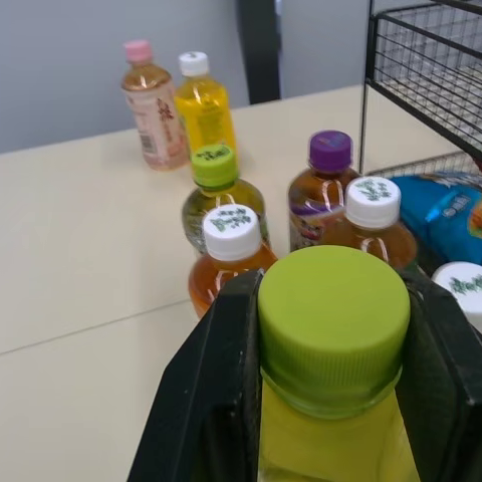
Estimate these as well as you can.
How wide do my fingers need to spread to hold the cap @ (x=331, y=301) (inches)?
1.1 inches

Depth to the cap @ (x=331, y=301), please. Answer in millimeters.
79 millimeters

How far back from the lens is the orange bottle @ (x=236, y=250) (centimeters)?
20.8 centimeters

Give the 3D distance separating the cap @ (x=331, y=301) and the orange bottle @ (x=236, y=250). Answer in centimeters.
13.4 centimeters

